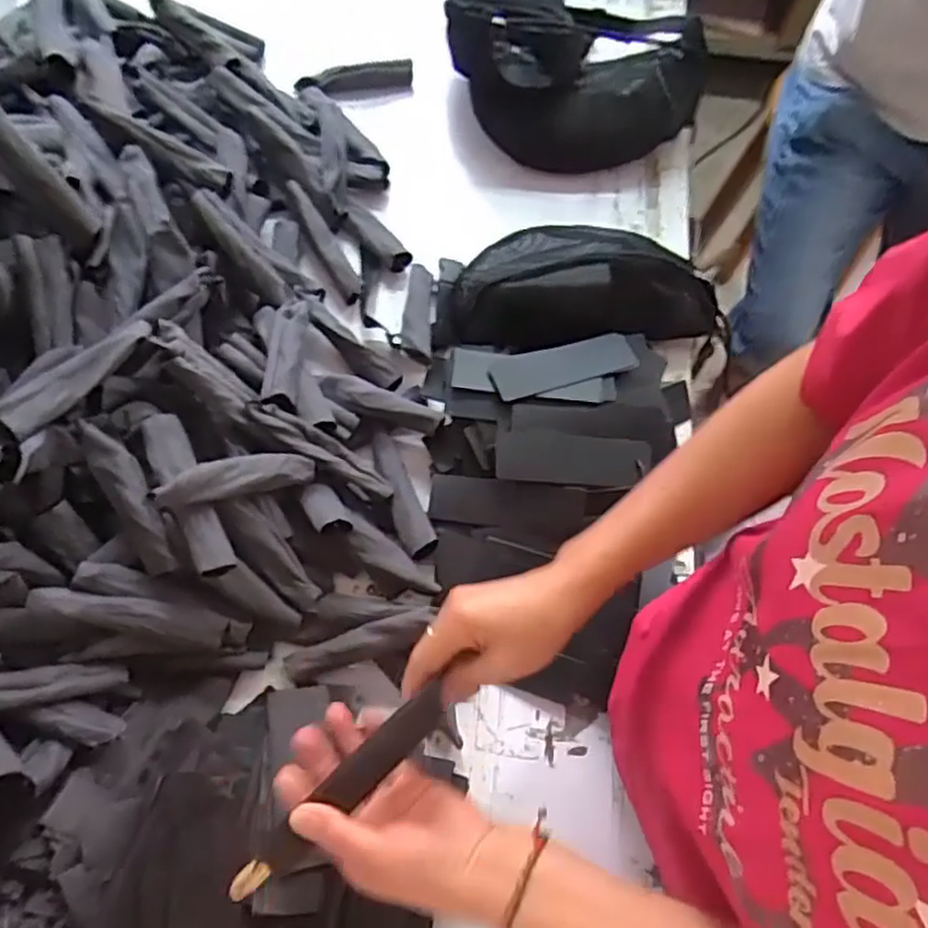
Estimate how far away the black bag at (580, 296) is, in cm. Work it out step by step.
Endpoints: (440, 313), (716, 296)
Actual span ≈ 30.2 cm
Apparent span = √((716 - 440)² + (313 - 296)²) = 277 px
Focal length ≈ 710 px
Distance from the camera = focal length · actual span / apparent span = 710 · 30.2 / 277 = 77.4 cm
